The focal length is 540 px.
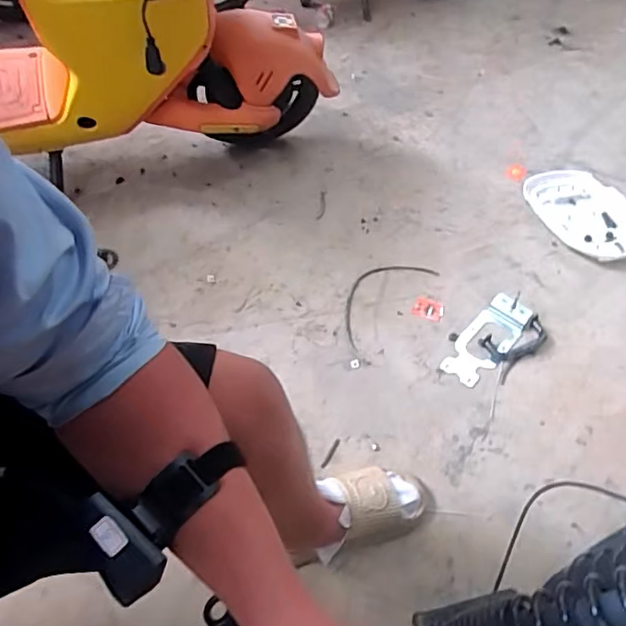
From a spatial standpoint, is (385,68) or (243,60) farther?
(385,68)

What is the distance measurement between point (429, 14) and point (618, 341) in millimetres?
1709

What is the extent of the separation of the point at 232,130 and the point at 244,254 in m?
0.33

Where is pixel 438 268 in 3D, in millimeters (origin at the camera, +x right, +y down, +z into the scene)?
(312, -109, 1300)

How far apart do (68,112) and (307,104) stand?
0.59 metres

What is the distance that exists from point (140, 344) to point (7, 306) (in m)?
0.12

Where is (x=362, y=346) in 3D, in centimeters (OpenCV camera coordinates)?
(11.1, 7.1, 115.5)

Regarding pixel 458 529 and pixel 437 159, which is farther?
pixel 437 159

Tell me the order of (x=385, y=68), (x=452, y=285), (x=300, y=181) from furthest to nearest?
(x=385, y=68), (x=300, y=181), (x=452, y=285)

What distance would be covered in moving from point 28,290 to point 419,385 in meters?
0.88

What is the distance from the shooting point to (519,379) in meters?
1.09

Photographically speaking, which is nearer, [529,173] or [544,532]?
[544,532]

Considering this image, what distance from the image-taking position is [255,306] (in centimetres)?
122.4

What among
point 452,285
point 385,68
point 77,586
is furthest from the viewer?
point 385,68

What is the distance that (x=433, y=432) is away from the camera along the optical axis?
3.338 feet

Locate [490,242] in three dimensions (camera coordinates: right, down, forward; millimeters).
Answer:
(465, -184, 1356)

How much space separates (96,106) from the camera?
121.5 centimetres

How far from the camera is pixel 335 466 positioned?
0.98 metres

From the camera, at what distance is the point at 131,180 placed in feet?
4.93

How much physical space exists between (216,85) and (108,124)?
0.27m

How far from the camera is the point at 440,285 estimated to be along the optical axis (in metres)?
1.27

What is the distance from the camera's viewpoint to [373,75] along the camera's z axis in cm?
192.4

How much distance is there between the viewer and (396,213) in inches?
56.36
